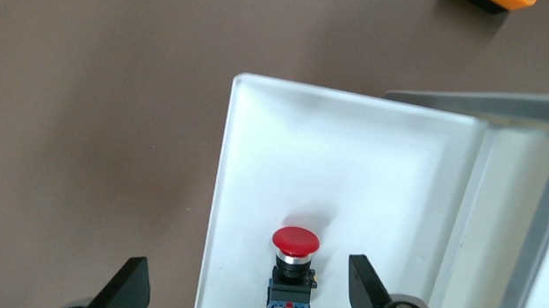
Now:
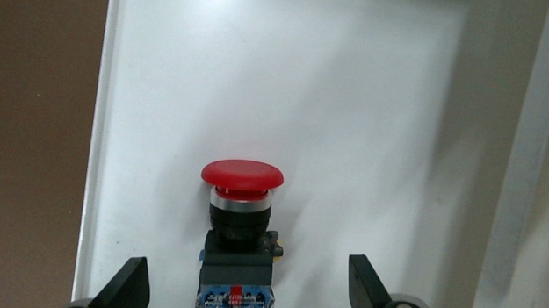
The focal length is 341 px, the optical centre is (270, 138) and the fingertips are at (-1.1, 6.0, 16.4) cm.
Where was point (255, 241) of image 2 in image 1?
[301, 278]
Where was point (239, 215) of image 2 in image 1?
[292, 265]
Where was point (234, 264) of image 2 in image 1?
[288, 290]
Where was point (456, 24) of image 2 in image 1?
[439, 148]
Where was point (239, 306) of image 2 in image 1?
out of view
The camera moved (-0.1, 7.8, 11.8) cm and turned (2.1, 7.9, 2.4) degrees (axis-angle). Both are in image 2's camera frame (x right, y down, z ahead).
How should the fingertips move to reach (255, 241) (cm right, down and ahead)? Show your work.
Match in image 1: (301, 278)
Lens distortion: small
With the camera's turn undone = (301, 278) rotated by (-2.1, -7.9, -2.4) degrees = (260, 292)
Parallax in y = 292 − 241 = 51 px
Pixels from centre = 292 − 138 = 154 px
Depth = (focal length × move down − pixels from centre × move ahead) ÷ parallax = (341 × 7.8 − 154 × 11.8) ÷ 51 = (2659.8 − 1817.2) ÷ 51 = 842.6 ÷ 51 = 16.5 cm
Right of the camera = (x − centre x) × depth ÷ focal length = (255 − 270) × 16.5 ÷ 341 = -0.7 cm
Down from the camera = (y − centre y) × depth ÷ focal length = (241 − 138) × 16.5 ÷ 341 = 5.0 cm
From the fingertips = (right, down, depth) − fingertips = (-0.7, 5.0, 16.5) − (-1.1, 6.0, 16.4) = (0.4, -1.0, 0.1) cm
Would the fingertips close on that exact spot? yes
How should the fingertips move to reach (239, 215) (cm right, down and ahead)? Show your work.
Match in image 1: (292, 265)
Lens distortion: small
With the camera's turn undone = (292, 265) rotated by (-2.1, -7.9, -2.4) degrees = (251, 279)
Parallax in y = 279 − 215 = 64 px
Pixels from centre = 279 − 138 = 141 px
Depth = (focal length × move down − pixels from centre × move ahead) ÷ parallax = (341 × 7.8 − 141 × 11.8) ÷ 64 = (2659.8 − 1663.8) ÷ 64 = 996 ÷ 64 = 15.6 cm
Right of the camera = (x − centre x) × depth ÷ focal length = (239 − 270) × 15.6 ÷ 341 = -1.4 cm
Down from the camera = (y − centre y) × depth ÷ focal length = (215 − 138) × 15.6 ÷ 341 = 3.5 cm
From the fingertips = (right, down, depth) − fingertips = (-1.4, 3.5, 15.6) − (-1.1, 6.0, 16.4) = (-0.3, -2.5, -0.8) cm
Would the fingertips close on that exact spot? no
